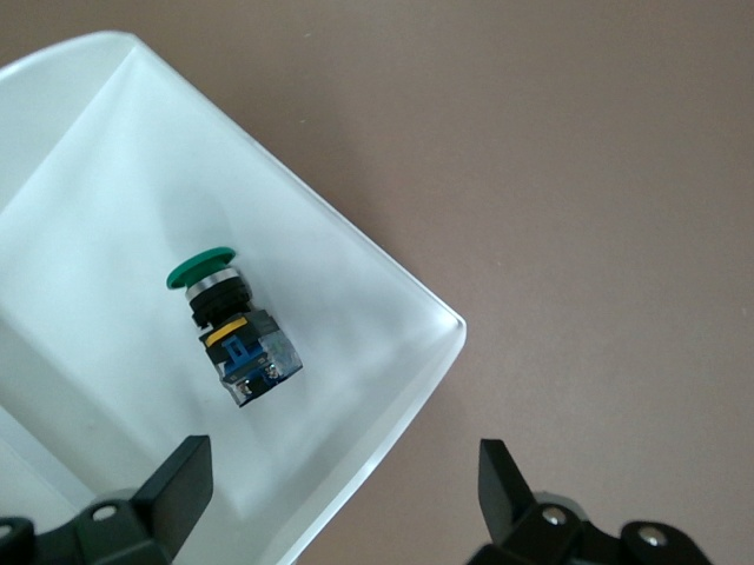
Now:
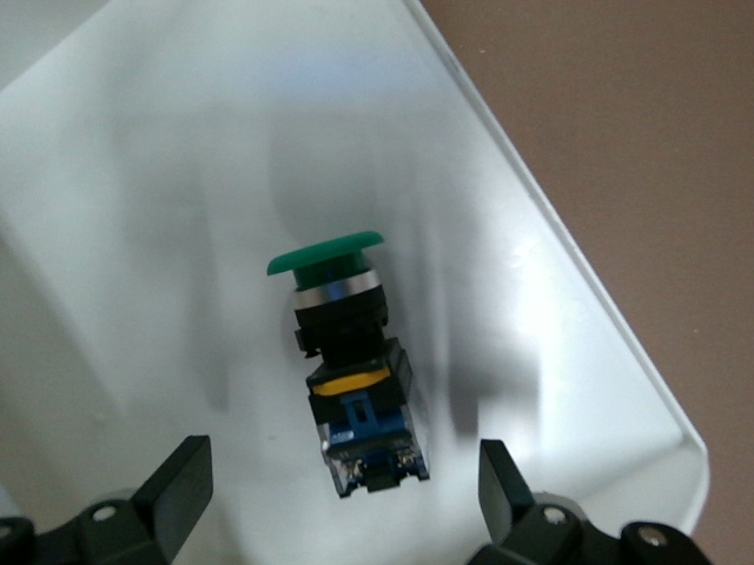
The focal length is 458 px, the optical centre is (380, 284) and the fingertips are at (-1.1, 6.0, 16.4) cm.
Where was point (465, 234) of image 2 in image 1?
[288, 236]
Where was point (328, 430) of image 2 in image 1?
[222, 367]
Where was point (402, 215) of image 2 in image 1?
[249, 234]
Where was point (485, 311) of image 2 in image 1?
[315, 278]
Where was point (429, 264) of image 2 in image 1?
[273, 259]
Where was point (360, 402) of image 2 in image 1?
[234, 343]
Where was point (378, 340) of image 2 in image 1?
[244, 308]
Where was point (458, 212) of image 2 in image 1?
[280, 224]
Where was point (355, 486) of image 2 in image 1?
[249, 400]
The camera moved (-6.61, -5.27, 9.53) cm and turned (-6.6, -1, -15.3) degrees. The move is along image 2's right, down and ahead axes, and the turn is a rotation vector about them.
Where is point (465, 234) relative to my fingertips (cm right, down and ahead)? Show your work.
In image 1: (288, 236)
Lens distortion: small
Without the rotation = (288, 236) rotated by (6.6, 1, 15.3) degrees = (318, 160)
Disparity in x = 318 - 465 = -147 px
Pixels from centre = 318 - 380 = -62 px
Depth = (focal length · move right - pixels from centre · move ahead) / disparity = (458 · (-6.61) - (-62) · 9.53) / (-147) = (-3027.38 - (-590.86)) / (-147) = -2436.52 / (-147) = 16.6 cm
Right of the camera = (x - centre x) · depth / focal length = (465 - 380) · 16.6 / 458 = 3.1 cm
Down from the camera = (y - centre y) · depth / focal length = (234 - 284) · 16.6 / 458 = -1.8 cm
From the fingertips = (right, down, depth) - fingertips = (3.1, -1.8, 16.6) - (-1.1, 6.0, 16.4) = (4.2, -7.8, 0.2) cm
Between the fingers? no
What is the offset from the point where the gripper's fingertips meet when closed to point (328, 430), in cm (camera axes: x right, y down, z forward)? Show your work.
In image 1: (222, 367)
Lens distortion: small
Without the rotation = (222, 367) rotated by (6.6, 1, 15.3) degrees = (223, 271)
Disparity in y = 271 - 430 = -159 px
Pixels from centre = 271 - 284 = -13 px
Depth = (focal length · move down - pixels from centre · move ahead) / disparity = (458 · (-5.27) - (-13) · 9.53) / (-159) = (-2413.66 - (-123.89)) / (-159) = -2289.77 / (-159) = 14.4 cm
Right of the camera = (x - centre x) · depth / focal length = (328 - 380) · 14.4 / 458 = -1.6 cm
Down from the camera = (y - centre y) · depth / focal length = (430 - 284) · 14.4 / 458 = 4.6 cm
From the fingertips = (right, down, depth) - fingertips = (-1.6, 4.6, 14.4) - (-1.1, 6.0, 16.4) = (-0.5, -1.4, -2.0) cm
Between the fingers? maybe
